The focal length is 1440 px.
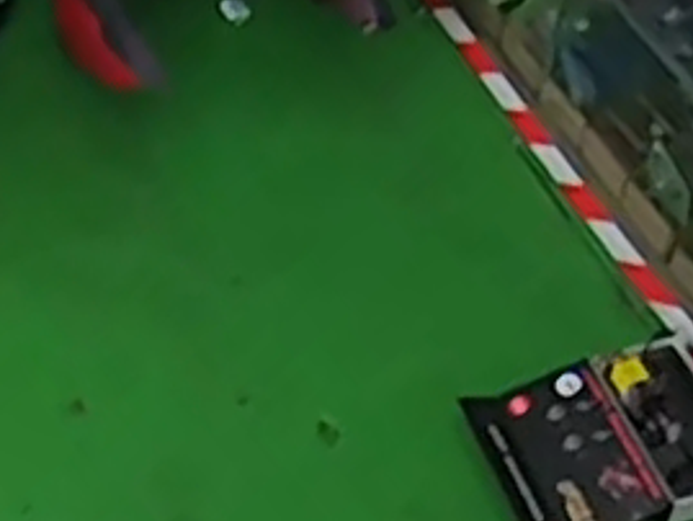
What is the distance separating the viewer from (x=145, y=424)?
5.628 ft

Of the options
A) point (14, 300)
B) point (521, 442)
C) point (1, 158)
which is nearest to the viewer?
point (521, 442)

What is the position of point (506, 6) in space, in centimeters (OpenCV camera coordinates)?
(22.7, -36.1, 206.3)

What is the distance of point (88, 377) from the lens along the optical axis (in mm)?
1759

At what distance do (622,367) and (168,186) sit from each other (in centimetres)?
72.9

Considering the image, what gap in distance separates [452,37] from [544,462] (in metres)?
0.789

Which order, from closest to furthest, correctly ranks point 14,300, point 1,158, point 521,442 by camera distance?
point 521,442, point 14,300, point 1,158

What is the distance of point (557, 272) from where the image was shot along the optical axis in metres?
1.873

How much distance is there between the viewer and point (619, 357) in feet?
5.588

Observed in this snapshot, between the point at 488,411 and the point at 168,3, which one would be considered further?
the point at 168,3

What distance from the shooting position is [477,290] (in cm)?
184.9

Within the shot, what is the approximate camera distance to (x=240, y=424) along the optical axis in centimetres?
174.2

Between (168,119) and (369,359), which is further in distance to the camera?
(168,119)

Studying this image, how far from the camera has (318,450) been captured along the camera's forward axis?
171.9 centimetres

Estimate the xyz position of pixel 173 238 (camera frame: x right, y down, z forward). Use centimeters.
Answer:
(-24.0, -3.0, 200.3)

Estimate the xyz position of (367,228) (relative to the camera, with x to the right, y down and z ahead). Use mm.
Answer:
(28, -44, 1993)

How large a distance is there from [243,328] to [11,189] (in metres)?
0.401

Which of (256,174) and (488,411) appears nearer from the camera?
(488,411)

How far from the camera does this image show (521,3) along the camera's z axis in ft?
6.649

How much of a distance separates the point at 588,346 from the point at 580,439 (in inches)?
6.64

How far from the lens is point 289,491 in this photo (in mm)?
1704

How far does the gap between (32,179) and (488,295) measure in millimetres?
664

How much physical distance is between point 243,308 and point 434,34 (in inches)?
22.82
